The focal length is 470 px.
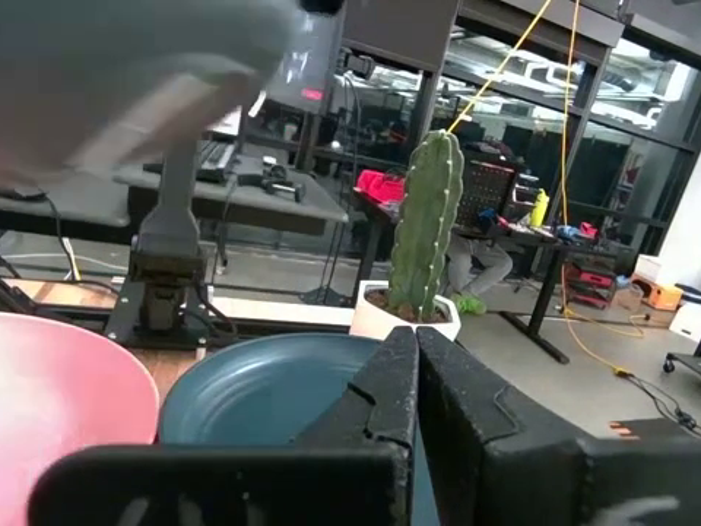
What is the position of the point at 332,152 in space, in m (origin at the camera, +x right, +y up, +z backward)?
(-0.130, 0.821, -3.533)

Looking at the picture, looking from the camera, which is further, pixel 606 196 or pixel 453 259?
pixel 606 196

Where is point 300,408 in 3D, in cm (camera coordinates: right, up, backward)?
(-3.1, -9.1, -29.8)

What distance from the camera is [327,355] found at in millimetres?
322

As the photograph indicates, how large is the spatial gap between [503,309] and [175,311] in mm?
3239

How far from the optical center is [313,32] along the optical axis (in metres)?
0.99

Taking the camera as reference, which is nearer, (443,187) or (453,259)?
(443,187)

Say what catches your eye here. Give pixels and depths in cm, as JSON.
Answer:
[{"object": "cactus", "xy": [419, 219], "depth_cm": 55.0}]

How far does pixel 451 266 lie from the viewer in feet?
10.85

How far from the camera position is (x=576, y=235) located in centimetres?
286.1

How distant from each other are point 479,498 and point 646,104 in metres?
5.38

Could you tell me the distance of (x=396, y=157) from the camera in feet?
11.98

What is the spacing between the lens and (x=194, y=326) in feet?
2.14

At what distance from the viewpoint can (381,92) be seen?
349.0cm

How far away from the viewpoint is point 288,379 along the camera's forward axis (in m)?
0.31

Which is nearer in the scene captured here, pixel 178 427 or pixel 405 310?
pixel 178 427

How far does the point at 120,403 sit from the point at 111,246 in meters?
0.74

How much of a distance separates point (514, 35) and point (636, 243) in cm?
263.3
